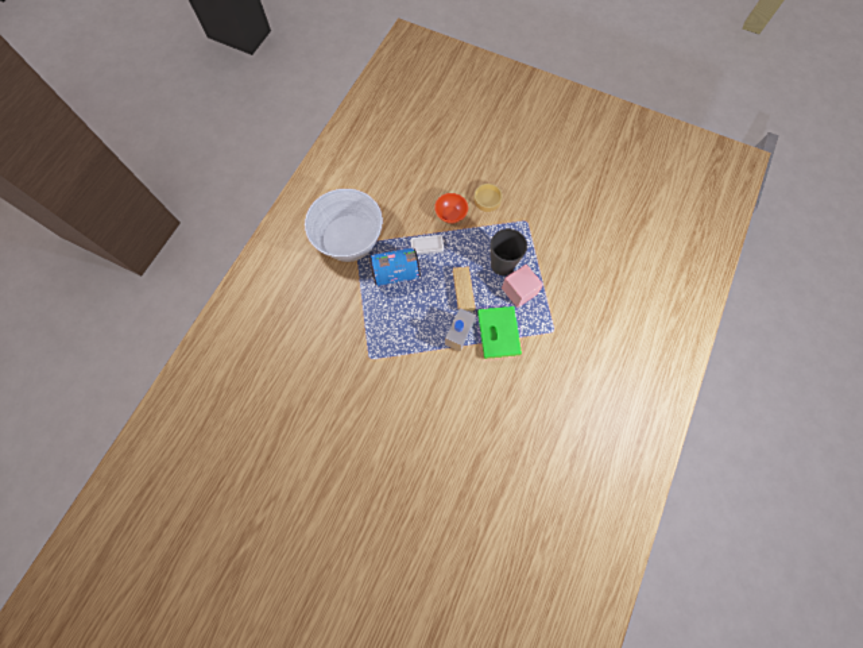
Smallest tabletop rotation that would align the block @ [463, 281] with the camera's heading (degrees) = 7
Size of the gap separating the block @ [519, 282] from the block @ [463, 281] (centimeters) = 7
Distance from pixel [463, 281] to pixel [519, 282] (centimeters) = 14
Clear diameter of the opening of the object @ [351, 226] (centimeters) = 18
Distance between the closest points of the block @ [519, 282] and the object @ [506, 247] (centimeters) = 1
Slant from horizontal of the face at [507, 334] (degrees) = 0
